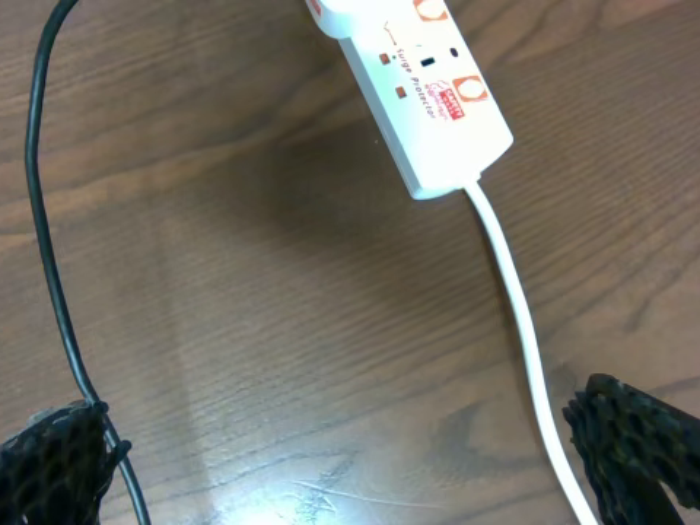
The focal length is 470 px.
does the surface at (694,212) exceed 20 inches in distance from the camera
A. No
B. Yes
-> A.
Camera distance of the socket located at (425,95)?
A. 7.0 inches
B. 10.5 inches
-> B.
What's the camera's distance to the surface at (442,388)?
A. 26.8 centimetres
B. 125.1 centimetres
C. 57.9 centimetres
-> A.
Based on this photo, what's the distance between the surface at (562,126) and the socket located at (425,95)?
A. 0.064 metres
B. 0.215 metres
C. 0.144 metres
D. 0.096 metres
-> D.
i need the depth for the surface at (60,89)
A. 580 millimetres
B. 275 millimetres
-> B.
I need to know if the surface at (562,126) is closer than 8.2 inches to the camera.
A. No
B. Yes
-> A.
